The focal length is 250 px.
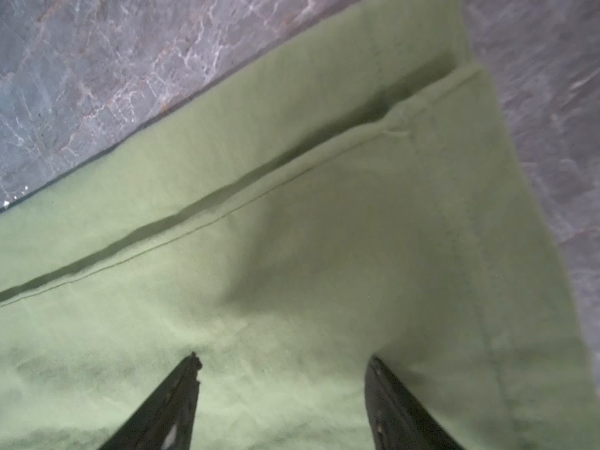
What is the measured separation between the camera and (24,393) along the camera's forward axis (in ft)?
0.54

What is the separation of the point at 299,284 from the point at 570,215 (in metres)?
0.10

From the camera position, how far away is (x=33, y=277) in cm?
15.3

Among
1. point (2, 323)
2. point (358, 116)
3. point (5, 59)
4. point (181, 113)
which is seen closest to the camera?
point (358, 116)

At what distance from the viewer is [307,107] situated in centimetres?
9.7

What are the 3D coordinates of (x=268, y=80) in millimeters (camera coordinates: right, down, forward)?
(-13, -54, 101)

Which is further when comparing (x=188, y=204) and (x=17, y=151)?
(x=17, y=151)

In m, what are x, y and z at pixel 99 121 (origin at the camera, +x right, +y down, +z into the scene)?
(-0.106, -0.051, 0.127)

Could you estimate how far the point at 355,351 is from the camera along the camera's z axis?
0.353 ft

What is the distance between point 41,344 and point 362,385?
0.20 metres

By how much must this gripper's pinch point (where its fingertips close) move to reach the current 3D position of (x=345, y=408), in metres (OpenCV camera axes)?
(0.025, 0.026, 0.019)

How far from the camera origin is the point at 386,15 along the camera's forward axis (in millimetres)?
88

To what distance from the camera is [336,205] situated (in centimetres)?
10.0

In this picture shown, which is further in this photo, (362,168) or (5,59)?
(5,59)

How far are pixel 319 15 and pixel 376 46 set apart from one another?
0.03 m

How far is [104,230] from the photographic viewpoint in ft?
0.44

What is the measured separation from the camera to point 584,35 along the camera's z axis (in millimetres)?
81

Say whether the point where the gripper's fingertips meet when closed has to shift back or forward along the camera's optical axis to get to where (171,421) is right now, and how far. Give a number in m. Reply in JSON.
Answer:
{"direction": "back", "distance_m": 0.024}

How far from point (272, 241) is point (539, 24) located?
0.363ft

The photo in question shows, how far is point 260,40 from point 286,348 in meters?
0.12

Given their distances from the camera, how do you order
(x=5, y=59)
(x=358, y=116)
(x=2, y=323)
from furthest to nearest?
1. (x=2, y=323)
2. (x=5, y=59)
3. (x=358, y=116)

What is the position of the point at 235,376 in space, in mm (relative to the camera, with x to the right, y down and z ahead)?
(-32, 69, 122)

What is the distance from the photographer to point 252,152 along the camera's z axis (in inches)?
4.15

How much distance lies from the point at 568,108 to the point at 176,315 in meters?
0.17

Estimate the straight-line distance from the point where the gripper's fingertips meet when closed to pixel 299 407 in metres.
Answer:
0.04

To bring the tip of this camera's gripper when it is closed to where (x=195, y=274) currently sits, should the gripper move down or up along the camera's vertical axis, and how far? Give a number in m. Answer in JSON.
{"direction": "up", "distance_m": 0.029}
